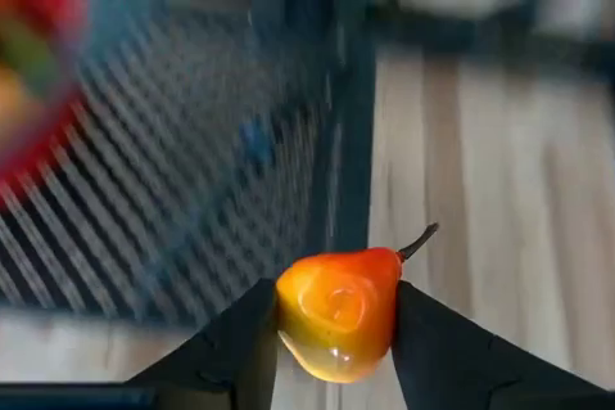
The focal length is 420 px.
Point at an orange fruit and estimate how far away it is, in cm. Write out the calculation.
Pixel: (338, 315)
Opposite edges: (351, 254), (378, 361)
Span in pixels = sqrt((378 - 351)^2 + (361 - 254)^2) = 110 px
Actual span: about 2.5 cm
Distance = focal length * actual span / span in pixels = 420 * 2.5 / 110 = 9.5 cm
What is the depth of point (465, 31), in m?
0.455
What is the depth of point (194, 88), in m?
0.249
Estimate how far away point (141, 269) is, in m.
0.214
